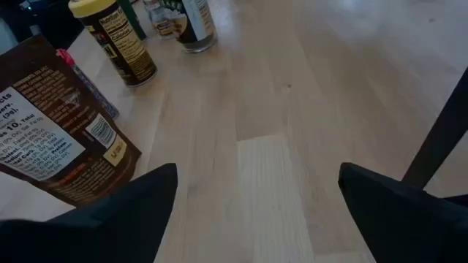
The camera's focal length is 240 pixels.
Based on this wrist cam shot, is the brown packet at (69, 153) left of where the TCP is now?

yes

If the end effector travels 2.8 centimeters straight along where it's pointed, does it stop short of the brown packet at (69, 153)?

yes

